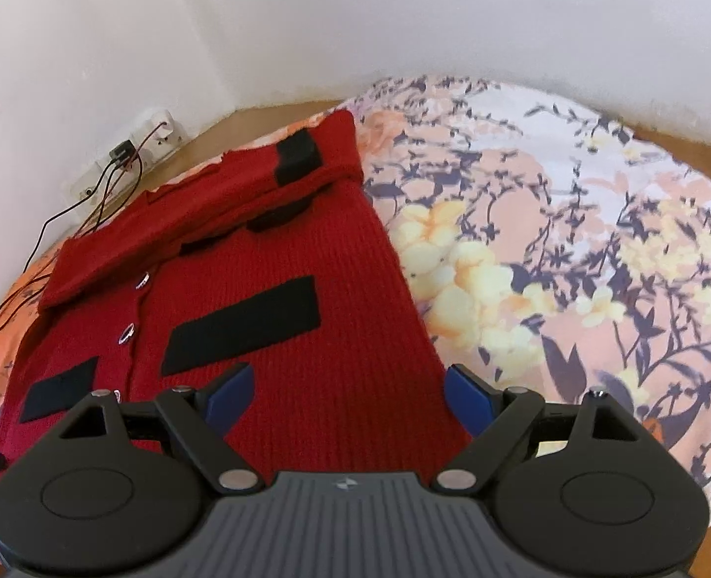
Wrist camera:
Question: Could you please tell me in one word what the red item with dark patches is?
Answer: Clothing

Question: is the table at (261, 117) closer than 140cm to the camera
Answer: Yes.

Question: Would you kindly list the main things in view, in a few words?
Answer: Red garment, floral cloth, wall sockets, cables, gripper

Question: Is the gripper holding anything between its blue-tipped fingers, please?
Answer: No, nothing is gripped.

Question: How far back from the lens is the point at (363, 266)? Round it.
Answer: Roughly 23cm.

